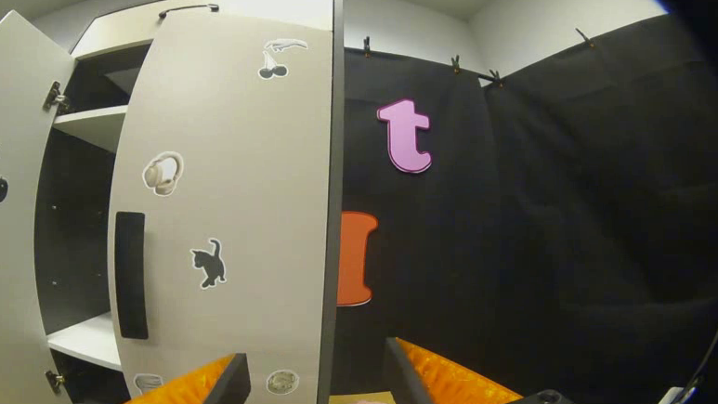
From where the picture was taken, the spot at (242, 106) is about 35.1 centimeters away.
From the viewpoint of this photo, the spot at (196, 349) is 29.3 centimeters away.
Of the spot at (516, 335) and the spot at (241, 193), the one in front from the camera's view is the spot at (241, 193).
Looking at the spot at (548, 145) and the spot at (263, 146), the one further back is the spot at (548, 145).
